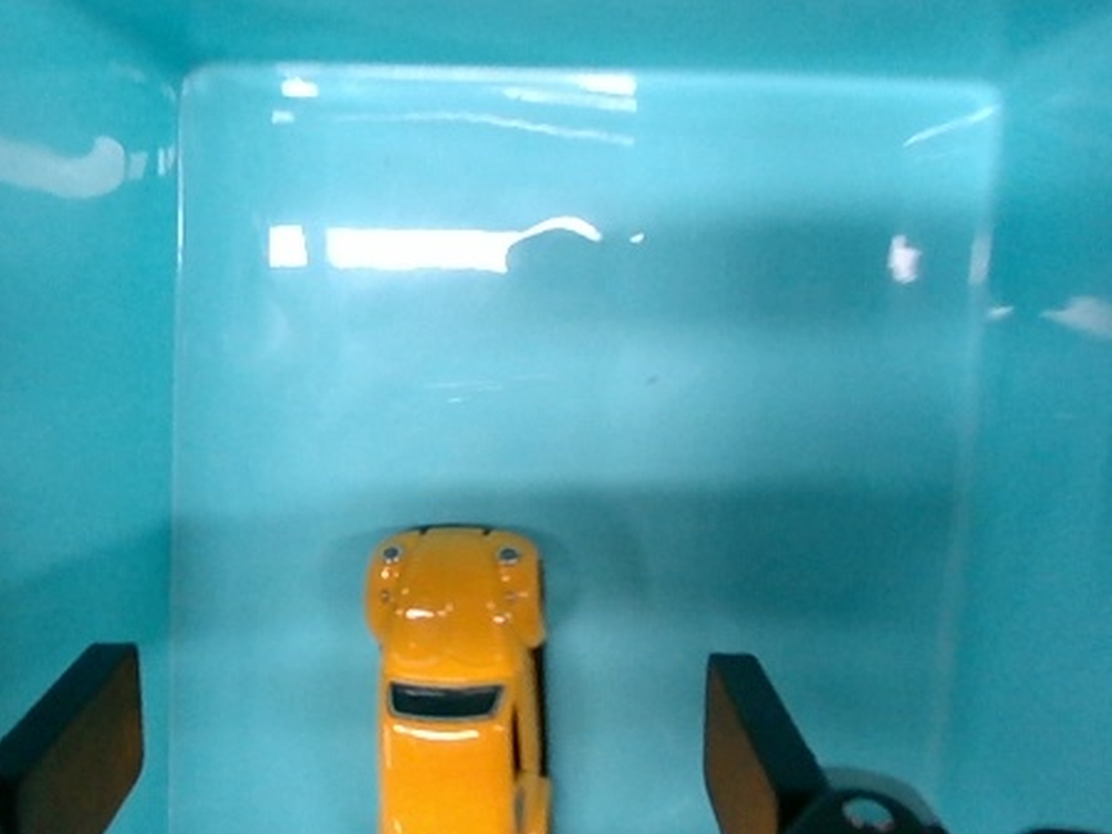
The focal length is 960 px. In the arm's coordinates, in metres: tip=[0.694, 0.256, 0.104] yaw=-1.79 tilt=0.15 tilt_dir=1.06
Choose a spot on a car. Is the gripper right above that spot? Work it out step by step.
Car: pixel (459, 743)
Going straight down, the gripper lands at: (492, 572)
Gap right in the image ~ -0.007 m
Gap up in the image ~ -0.039 m
Image right, in the arm's axes = (cos(yaw), sin(yaw)) = (cos(-1.79), sin(-1.79)) = (-0.217, -0.976)
Image up, in the arm's axes = (-sin(yaw), cos(yaw)) = (0.976, -0.217)
Move = gap right * image right + gap up * image up = -0.007 * (-0.217, -0.976) + (-0.039) * (0.976, -0.217) = (-0.037, 0.015) m
Target = tip + move = (0.694, 0.256) + (-0.037, 0.015) = (0.657, 0.271) m
Length of the move = sqrt((-0.037)**2 + 0.015**2) = 0.040 m
Lined up (within 0.02 m)? 0.040 >= 0.02, so no
